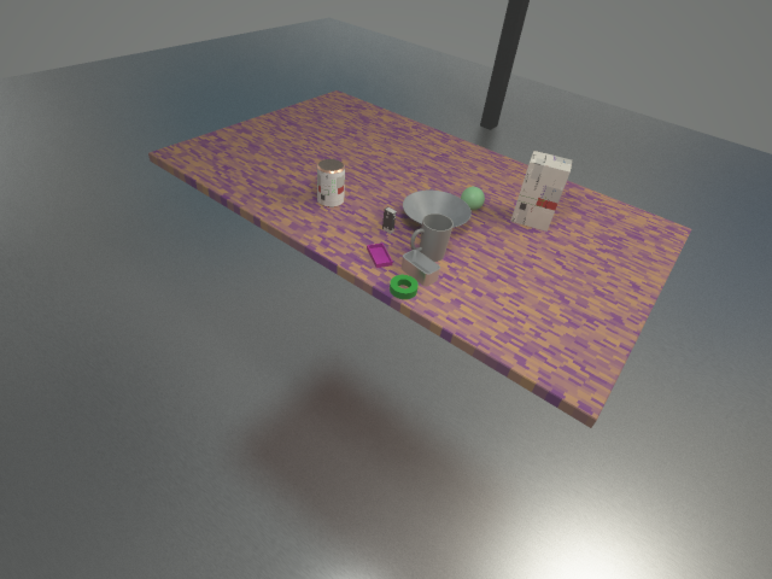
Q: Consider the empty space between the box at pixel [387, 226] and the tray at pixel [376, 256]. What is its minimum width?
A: roughly 62 mm
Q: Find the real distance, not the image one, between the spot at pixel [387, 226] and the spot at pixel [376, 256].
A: roughly 111 mm
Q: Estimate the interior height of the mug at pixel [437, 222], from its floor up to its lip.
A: roughly 91 mm
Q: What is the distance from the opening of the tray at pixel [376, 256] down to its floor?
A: roughly 11 mm
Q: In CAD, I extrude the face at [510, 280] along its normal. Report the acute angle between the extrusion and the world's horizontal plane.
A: roughly 90 deg
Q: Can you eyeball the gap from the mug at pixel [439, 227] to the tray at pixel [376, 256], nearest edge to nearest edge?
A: roughly 54 mm
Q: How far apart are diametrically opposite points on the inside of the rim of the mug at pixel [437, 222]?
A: roughly 69 mm
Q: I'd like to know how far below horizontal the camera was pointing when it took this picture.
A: roughly 42 deg
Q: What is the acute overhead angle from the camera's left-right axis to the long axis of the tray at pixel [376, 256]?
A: roughly 71 deg
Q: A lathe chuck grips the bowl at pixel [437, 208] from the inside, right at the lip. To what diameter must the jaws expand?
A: roughly 179 mm
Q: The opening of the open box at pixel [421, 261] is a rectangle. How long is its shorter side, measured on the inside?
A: roughly 42 mm
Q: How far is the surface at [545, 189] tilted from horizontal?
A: roughly 90 deg
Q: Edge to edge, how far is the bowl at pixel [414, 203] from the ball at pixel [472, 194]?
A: roughly 26 mm
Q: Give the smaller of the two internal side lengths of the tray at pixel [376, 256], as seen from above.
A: roughly 37 mm
